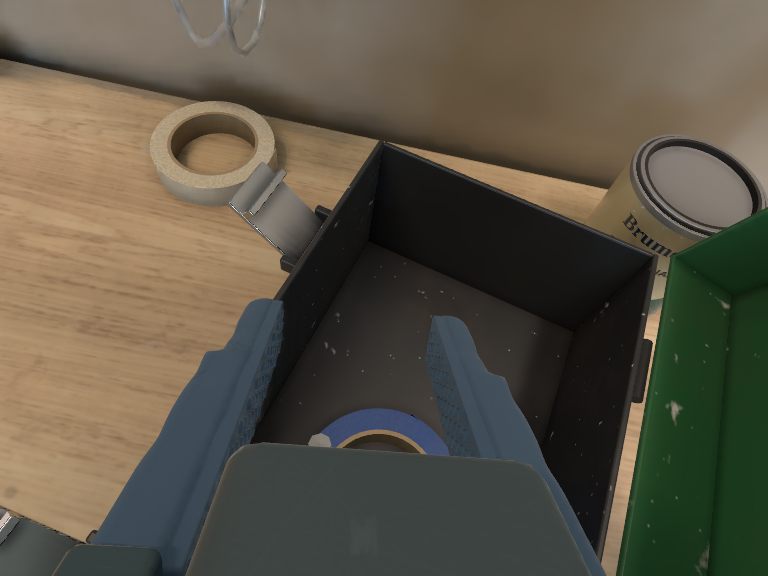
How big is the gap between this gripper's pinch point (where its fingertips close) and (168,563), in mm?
103

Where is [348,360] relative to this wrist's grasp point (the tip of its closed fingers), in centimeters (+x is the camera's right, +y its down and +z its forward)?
(-1.9, 4.4, 23.1)

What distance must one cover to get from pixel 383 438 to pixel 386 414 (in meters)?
0.019

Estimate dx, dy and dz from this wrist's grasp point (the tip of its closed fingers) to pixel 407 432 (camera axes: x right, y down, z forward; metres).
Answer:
(0.026, 0.087, 0.183)

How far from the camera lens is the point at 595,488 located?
26.8cm

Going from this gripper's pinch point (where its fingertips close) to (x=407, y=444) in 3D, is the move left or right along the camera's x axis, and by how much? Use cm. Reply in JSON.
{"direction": "right", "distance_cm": 2.6}

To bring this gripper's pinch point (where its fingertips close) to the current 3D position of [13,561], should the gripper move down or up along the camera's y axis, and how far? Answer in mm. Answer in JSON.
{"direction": "down", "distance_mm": 104}

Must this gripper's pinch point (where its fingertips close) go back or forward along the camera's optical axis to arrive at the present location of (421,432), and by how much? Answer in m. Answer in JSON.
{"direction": "forward", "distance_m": 0.184}

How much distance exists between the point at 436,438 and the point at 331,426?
7.4 cm

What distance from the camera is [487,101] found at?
0.483m

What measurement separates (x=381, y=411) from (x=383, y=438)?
2.0 centimetres

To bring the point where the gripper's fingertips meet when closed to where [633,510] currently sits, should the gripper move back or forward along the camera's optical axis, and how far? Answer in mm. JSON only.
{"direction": "forward", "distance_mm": 77}

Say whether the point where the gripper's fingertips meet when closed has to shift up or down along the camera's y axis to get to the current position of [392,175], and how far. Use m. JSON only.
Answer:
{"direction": "up", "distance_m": 0.099}

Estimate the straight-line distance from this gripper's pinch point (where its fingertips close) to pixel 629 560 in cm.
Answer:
18.0

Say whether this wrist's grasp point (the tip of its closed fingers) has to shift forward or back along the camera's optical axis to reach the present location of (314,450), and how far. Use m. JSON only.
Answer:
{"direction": "back", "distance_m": 0.120}

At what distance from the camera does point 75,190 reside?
45.4 centimetres

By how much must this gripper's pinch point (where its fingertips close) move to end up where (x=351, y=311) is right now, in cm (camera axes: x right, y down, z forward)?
(-1.8, 0.6, 25.3)

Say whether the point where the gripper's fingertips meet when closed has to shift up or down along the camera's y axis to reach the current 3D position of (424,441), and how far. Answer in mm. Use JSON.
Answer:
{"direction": "down", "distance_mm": 93}

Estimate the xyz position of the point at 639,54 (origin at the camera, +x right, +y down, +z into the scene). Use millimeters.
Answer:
(214, -196, 419)

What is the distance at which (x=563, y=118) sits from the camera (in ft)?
1.590
